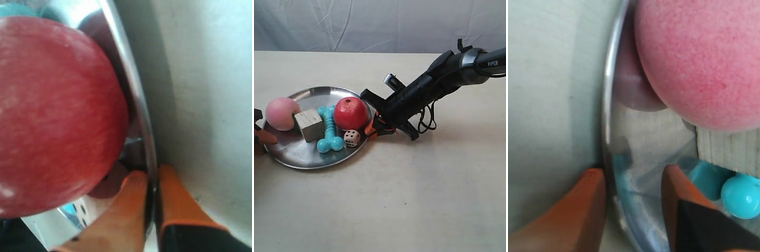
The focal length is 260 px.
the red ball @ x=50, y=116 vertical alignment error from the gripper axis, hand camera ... up: 4cm
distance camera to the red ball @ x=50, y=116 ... 9cm
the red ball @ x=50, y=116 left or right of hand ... left
